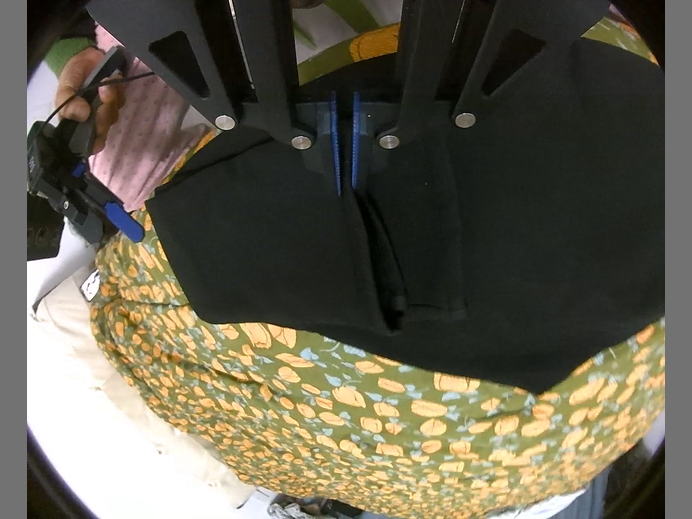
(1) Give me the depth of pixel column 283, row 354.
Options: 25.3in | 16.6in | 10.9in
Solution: 10.9in
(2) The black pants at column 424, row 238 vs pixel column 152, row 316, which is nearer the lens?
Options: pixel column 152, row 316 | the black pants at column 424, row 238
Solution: the black pants at column 424, row 238
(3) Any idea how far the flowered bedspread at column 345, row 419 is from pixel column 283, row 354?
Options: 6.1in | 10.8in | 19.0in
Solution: 6.1in
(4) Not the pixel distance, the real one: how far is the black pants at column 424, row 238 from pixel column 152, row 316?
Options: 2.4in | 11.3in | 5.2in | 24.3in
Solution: 24.3in
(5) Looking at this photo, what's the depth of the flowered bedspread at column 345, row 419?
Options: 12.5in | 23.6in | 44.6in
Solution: 12.5in
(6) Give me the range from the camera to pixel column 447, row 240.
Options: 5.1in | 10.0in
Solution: 5.1in
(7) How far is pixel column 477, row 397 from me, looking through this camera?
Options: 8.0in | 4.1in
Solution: 8.0in
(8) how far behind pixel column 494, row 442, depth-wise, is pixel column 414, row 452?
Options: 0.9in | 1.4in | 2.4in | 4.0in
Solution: 2.4in
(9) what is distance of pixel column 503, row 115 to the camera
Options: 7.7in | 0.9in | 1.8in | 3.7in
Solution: 3.7in
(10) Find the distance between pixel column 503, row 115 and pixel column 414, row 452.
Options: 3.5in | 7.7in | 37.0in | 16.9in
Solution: 16.9in
